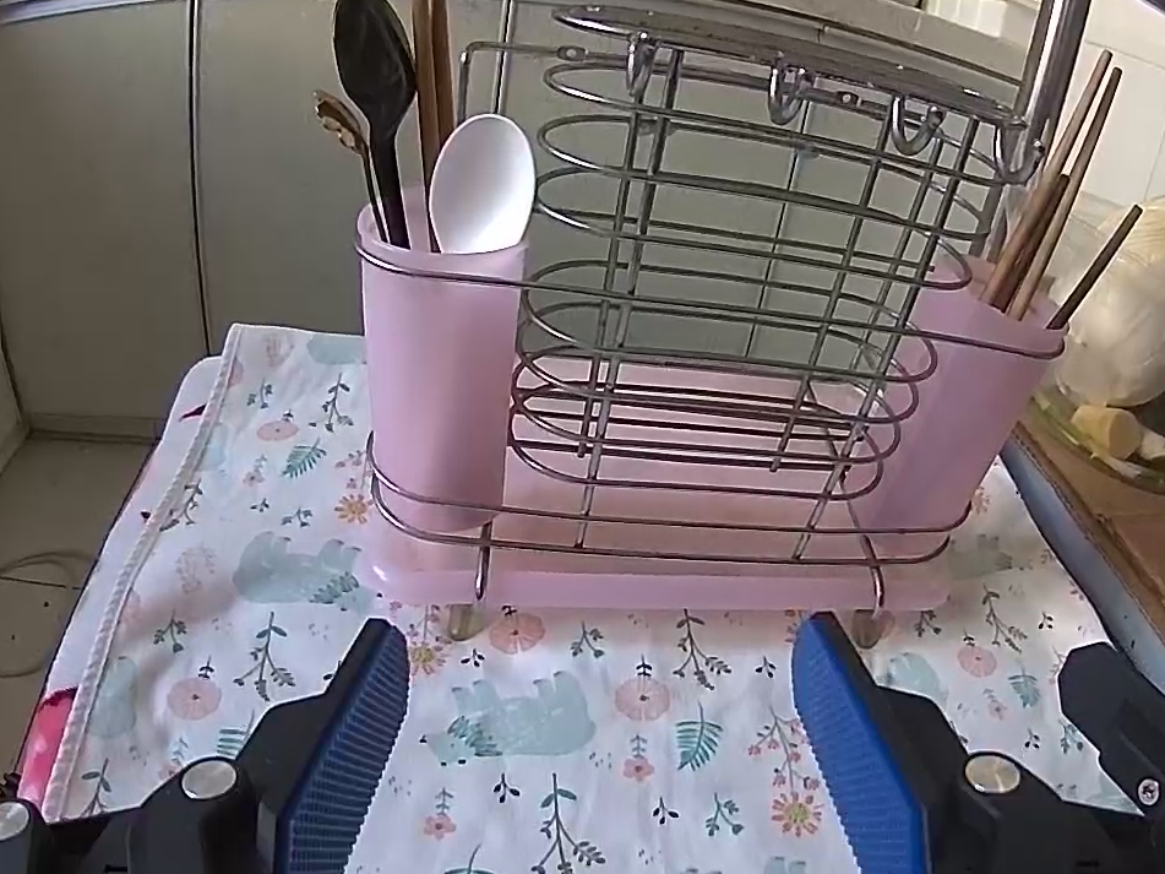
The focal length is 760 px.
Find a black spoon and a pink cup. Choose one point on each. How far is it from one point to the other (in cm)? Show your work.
Black spoon: pixel (370, 41), depth ≈ 22.0 cm
Pink cup: pixel (439, 318), depth ≈ 23.7 cm
Difference across the image ≈ 9.8 cm
Depth difference = 23.7 − 22.0 = 1.7 cm
Total distance = √(difference across the image² + depth difference²) = √(9.8² + 1.7²) = 9.9 cm
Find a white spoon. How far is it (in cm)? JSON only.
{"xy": [486, 173], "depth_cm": 23.0}
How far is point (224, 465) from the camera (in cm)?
35.8
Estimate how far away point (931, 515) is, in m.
0.31
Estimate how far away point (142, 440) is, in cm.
104.1
